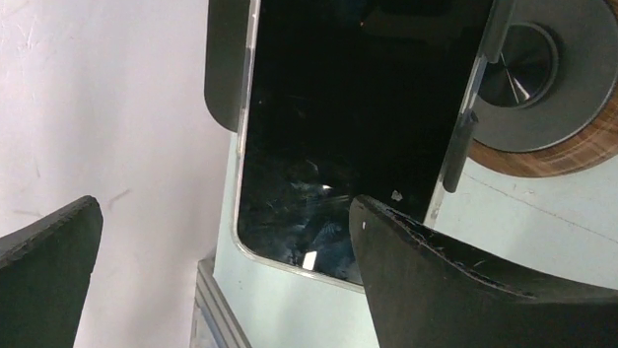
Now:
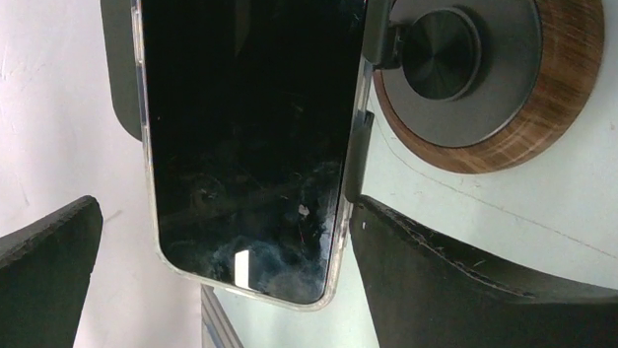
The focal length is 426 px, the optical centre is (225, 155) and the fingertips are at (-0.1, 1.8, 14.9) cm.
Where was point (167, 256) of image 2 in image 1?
[242, 240]
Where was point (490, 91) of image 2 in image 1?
[563, 100]
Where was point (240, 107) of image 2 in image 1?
[346, 98]
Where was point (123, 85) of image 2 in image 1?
[222, 69]
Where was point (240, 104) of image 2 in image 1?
[347, 94]
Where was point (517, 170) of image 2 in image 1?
[581, 176]
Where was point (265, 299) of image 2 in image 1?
[339, 283]
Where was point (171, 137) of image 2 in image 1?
[268, 122]
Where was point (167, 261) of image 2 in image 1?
[241, 245]
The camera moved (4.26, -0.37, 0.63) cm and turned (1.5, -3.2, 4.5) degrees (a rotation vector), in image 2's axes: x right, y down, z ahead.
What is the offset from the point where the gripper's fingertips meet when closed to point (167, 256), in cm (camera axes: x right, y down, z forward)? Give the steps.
Same point in image 1: (242, 240)
Lens distortion: small
With the camera's turn undone = (242, 240) rotated by (-1.5, 3.2, -4.5) degrees = (273, 249)
Disparity in x = 273 - 167 = 106 px
Pixels from centre = 273 - 225 = 48 px
Depth = (focal length * move right - pixels from centre * move ahead) / disparity = (426 * 4.26 - 48 * 0.63) / 106 = (1814.76 - 30.24) / 106 = 1784.52 / 106 = 16.8 cm
Right of the camera = (x - centre x) * depth / focal length = (167 - 225) * 16.8 / 426 = -2.3 cm
Down from the camera = (y - centre y) * depth / focal length = (256 - 155) * 16.8 / 426 = 4.0 cm
Offset = (right, down, depth) - fingertips = (-2.3, 4.0, 16.8) - (-0.1, 1.8, 14.9) = (-2.2, 2.2, 1.9) cm
Between the fingers? no
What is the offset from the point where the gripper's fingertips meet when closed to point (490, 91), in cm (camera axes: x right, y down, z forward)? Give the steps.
Same point in image 1: (563, 100)
Lens distortion: small
With the camera's turn undone = (563, 100) rotated by (-1.5, 3.2, -4.5) degrees = (597, 81)
Disparity in x = 597 - 490 = 107 px
Pixels from centre = 597 - 225 = 372 px
Depth = (focal length * move right - pixels from centre * move ahead) / disparity = (426 * 4.26 - 372 * 0.63) / 107 = (1814.76 - 234.36) / 107 = 1580.4 / 107 = 14.8 cm
Right of the camera = (x - centre x) * depth / focal length = (490 - 225) * 14.8 / 426 = 9.2 cm
Down from the camera = (y - centre y) * depth / focal length = (91 - 155) * 14.8 / 426 = -2.2 cm
Offset = (right, down, depth) - fingertips = (9.2, -2.2, 14.8) - (-0.1, 1.8, 14.9) = (9.3, -4.0, -0.1) cm
Between the fingers? no
